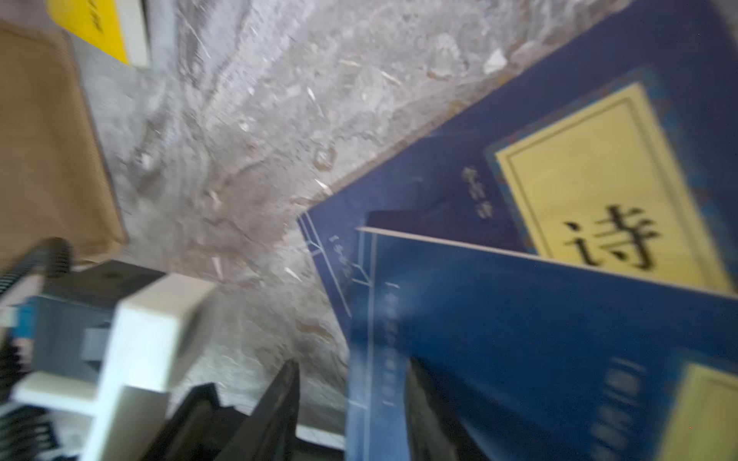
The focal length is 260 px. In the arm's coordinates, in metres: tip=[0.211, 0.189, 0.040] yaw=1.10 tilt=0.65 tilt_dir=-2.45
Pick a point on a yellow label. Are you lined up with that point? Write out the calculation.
Yellow label: at (605, 204)
Where the gripper would land if lowered vertically: (373, 355)
Gap right in the picture ≈ 0.062 m
Gap up in the picture ≈ 0.062 m
Picture right, in the arm's axes = (cos(yaw), sin(yaw)) = (cos(1.10), sin(1.10)) = (0.454, 0.891)
Picture up, in the arm's axes = (-sin(yaw), cos(yaw)) = (-0.891, 0.454)
Move = gap right × picture right + gap up × picture up = 0.062 × (0.454, 0.891) + 0.062 × (-0.891, 0.454) = (-0.027, 0.083) m
Goal = tip + move = (0.211, 0.189) + (-0.027, 0.083) = (0.184, 0.272) m
Distance to move = √((-0.027)² + 0.083²) = 0.087 m
Lined up (within 0.02 m)? 0.087 ≥ 0.02, so no
